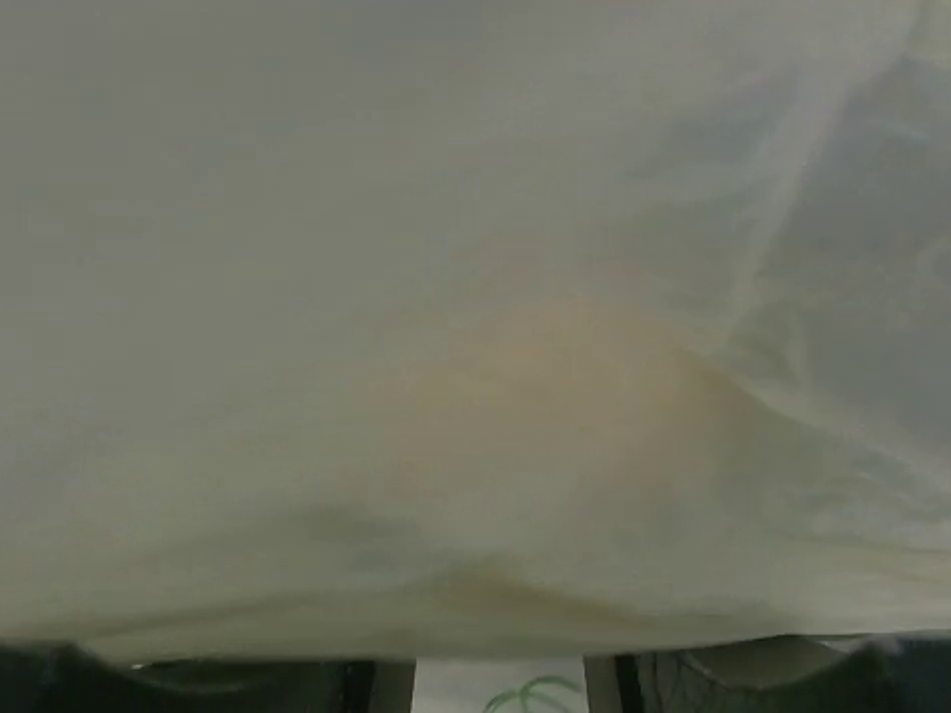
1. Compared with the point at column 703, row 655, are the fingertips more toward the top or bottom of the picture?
top
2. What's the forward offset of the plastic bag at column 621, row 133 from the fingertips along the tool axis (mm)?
98
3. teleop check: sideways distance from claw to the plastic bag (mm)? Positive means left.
-31
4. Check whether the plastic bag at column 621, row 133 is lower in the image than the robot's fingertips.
no
